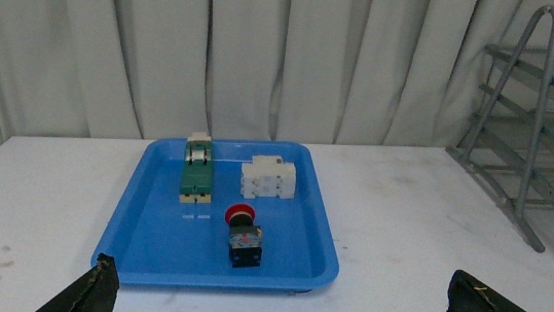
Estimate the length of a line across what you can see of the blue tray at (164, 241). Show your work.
Actual size: about 25.9 cm
Opposite edges: (116, 211), (326, 218)
Size in pixels = sqrt((326 - 116)^2 + (218 - 211)^2) = 210 px
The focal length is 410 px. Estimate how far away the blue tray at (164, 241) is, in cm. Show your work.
Depth = focal length * actual size / size in pixels = 410 * 25.9 / 210 = 50.6 cm
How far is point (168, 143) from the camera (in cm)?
68.1
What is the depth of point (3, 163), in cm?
66.8
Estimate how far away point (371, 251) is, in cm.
49.7
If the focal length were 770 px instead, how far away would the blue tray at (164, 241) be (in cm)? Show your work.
Depth = focal length * actual size / size in pixels = 770 * 25.9 / 210 = 95.0 cm
